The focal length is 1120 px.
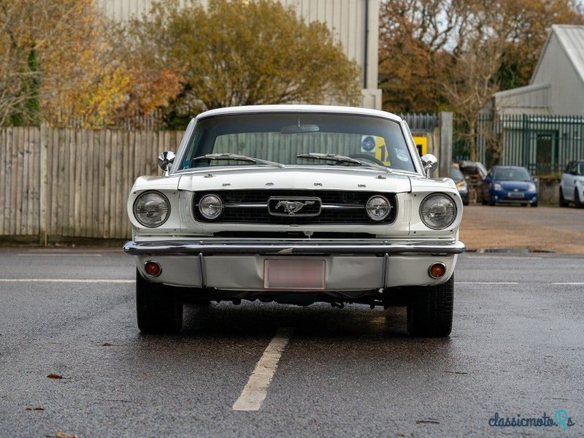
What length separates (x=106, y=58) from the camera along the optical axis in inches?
1029

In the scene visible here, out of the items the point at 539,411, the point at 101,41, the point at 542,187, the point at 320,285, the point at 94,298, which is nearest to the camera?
the point at 539,411

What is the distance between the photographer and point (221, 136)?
8.48m

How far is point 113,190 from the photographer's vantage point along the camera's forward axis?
17.5 m

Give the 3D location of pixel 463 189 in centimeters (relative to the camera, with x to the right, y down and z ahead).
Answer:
(547, -94, 3578)

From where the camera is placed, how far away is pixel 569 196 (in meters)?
35.8

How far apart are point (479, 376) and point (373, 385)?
679 millimetres

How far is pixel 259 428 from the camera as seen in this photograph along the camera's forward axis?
489cm

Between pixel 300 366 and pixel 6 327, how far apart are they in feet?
8.48

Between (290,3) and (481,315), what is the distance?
2690 cm

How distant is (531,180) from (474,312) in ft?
94.2

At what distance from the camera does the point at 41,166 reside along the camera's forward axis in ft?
57.3

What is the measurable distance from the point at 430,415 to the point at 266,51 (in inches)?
957

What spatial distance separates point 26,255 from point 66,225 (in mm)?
2445

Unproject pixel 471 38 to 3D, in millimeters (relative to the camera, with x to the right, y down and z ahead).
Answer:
(8460, -8494, 52875)

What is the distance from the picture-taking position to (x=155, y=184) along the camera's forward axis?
725cm

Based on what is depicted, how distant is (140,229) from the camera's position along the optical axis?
283 inches

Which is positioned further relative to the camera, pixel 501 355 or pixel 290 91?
pixel 290 91

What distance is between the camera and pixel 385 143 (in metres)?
8.39

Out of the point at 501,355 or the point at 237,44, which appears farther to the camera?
the point at 237,44

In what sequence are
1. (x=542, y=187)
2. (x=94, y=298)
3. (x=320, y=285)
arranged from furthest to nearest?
1. (x=542, y=187)
2. (x=94, y=298)
3. (x=320, y=285)

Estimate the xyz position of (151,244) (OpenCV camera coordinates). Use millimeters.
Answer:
(-881, 158, 7055)

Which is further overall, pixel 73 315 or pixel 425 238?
pixel 73 315
